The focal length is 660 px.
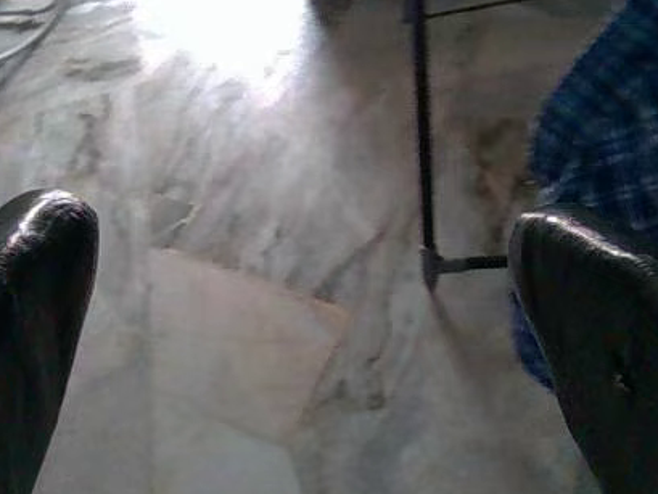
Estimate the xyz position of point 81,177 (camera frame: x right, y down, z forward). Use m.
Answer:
(-0.424, -0.118, 1.078)

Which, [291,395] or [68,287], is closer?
[68,287]

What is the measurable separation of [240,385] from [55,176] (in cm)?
53.9

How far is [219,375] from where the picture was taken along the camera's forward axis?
828 mm

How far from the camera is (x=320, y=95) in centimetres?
114.4

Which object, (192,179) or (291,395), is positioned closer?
(291,395)

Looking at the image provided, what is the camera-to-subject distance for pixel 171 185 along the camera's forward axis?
3.421 feet

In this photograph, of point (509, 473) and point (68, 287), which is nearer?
point (68, 287)

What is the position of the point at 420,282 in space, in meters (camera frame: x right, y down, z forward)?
(0.119, 0.045, 0.881)

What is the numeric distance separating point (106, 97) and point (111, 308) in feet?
1.649

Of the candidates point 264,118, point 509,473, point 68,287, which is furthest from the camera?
point 264,118

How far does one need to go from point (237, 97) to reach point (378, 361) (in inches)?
23.03

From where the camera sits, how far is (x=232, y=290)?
2.959 feet

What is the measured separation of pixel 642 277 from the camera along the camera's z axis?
74 mm

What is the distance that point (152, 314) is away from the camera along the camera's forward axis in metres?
0.891

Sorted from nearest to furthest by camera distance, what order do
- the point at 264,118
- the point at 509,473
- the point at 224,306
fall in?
the point at 509,473
the point at 224,306
the point at 264,118

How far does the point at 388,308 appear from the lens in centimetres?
86.4

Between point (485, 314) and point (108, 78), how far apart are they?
0.867m

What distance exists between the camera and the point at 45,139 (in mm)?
1155

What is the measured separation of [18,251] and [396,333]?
78.6cm

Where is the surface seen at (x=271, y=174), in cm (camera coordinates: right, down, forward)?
(-9.3, -11.6, 103.4)

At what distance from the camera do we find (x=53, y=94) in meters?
1.241

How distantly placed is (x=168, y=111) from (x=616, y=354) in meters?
1.164
